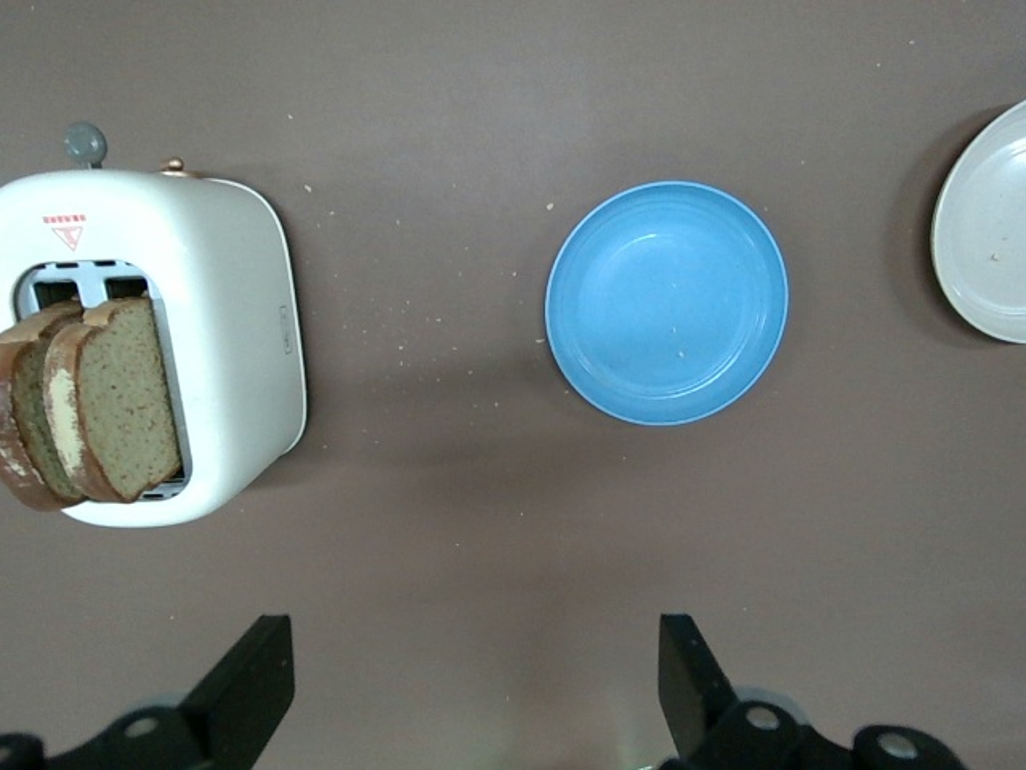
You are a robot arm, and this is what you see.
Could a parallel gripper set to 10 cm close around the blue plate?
No.
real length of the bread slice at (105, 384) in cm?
10.6 cm.
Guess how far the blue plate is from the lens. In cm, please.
51.8 cm.
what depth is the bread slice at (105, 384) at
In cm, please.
32.7 cm.
